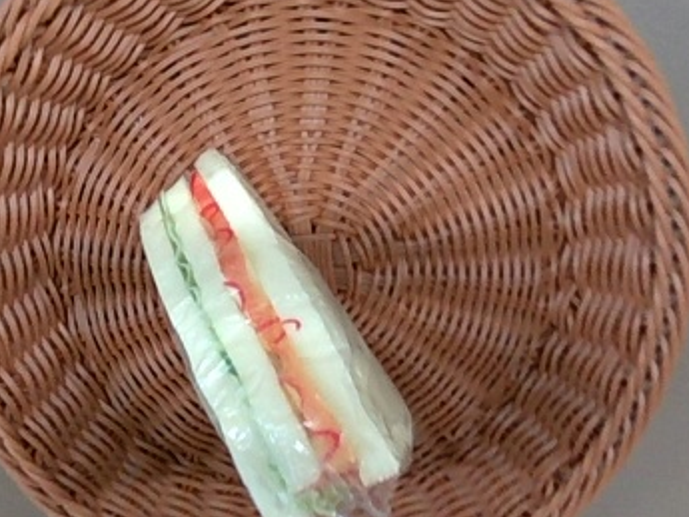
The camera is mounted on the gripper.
- What's the z-distance of point <178, 500> from the camera in centimeters? No need to be exact.
- 34 cm
- Could you estimate how far point <572, 136> is from the camera in centimeters? No need to be exact.
- 32 cm
- how far is point <62, 428> from point <644, 72> in real life
(Unit: centimeters) No need to be exact.
- 27 cm
- More than 20 cm between the camera and point <168, 182>? (Y/N)
- Y
- depth from camera for point <382, 52>
(Unit: centimeters) No need to be exact.
- 32 cm
- Tell me the distance from the viewpoint to point <26, 404>. (Unit: centimeters) No need to be exact.
- 31 cm
